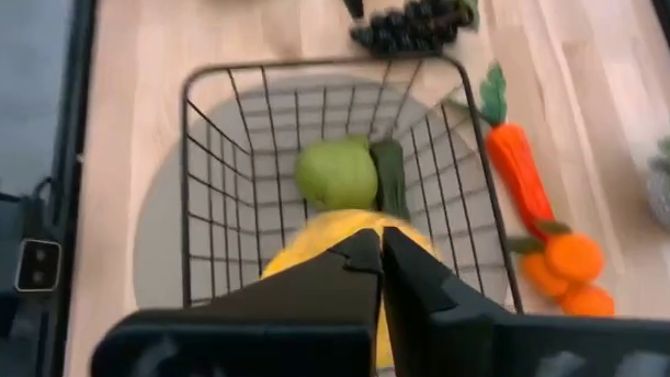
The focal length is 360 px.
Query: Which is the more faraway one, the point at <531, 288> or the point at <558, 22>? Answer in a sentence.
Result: The more distant is the point at <558, 22>.
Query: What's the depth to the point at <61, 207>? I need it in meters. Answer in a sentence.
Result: It's roughly 0.344 m from the lens.
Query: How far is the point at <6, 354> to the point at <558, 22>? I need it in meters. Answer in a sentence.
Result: I'd say 0.698 m.
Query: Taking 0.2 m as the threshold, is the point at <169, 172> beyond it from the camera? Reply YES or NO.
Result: YES.
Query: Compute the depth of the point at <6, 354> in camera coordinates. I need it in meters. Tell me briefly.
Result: Close to 0.302 m.
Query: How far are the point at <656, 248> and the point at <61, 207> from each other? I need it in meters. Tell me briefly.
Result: Close to 0.629 m.
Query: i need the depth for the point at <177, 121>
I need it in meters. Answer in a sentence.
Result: It's roughly 0.384 m from the lens.
